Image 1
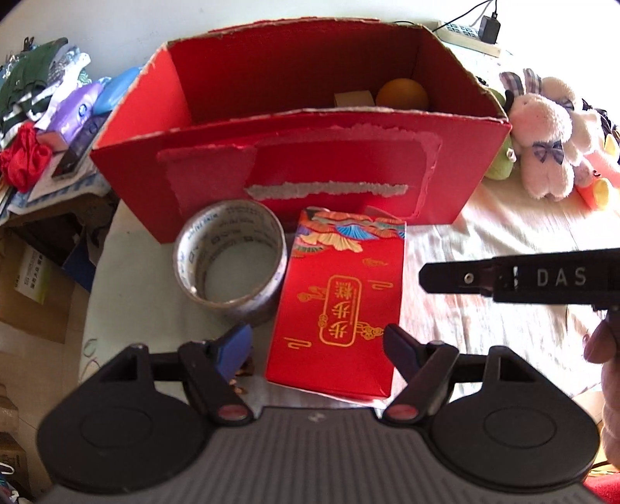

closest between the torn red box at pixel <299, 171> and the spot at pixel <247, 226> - The torn red box at pixel <299, 171>.
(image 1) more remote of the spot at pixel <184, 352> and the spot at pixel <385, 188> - The spot at pixel <385, 188>.
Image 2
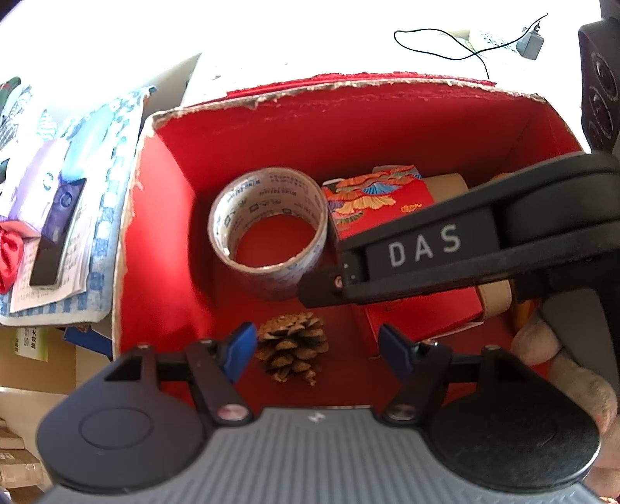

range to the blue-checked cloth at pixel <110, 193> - 295 millimetres.
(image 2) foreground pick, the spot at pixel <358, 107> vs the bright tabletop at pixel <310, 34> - The spot at pixel <358, 107>.
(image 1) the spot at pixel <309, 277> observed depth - 190 millimetres.
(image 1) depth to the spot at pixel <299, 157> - 171 millimetres.
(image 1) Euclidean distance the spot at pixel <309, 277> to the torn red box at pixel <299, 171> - 70 millimetres.
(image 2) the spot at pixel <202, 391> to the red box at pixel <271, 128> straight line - 152 millimetres.
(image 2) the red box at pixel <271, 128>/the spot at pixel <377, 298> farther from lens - The red box at pixel <271, 128>.
